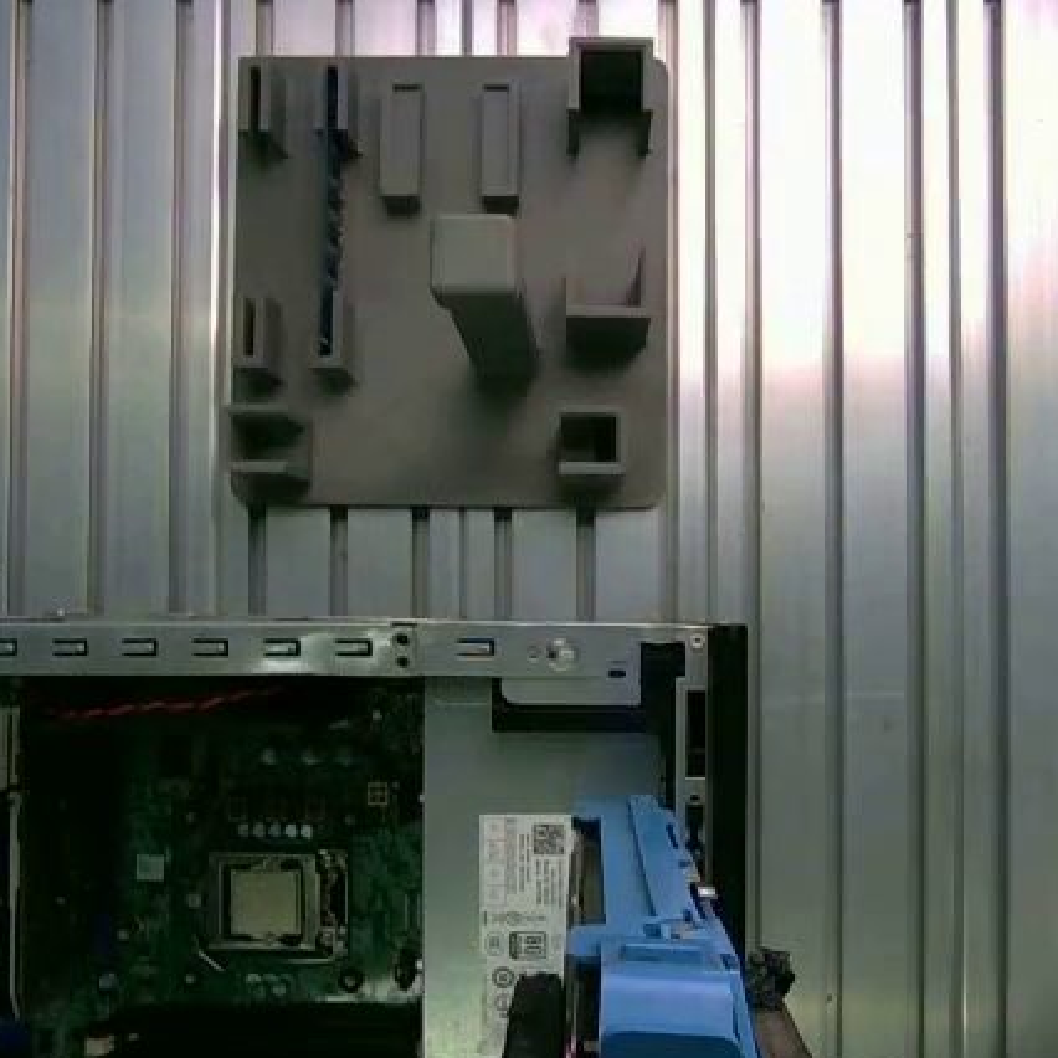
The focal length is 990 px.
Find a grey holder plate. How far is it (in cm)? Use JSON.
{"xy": [363, 398], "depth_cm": 46.5}
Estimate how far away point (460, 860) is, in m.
0.31
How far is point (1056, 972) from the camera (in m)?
0.47
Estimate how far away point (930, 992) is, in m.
0.47
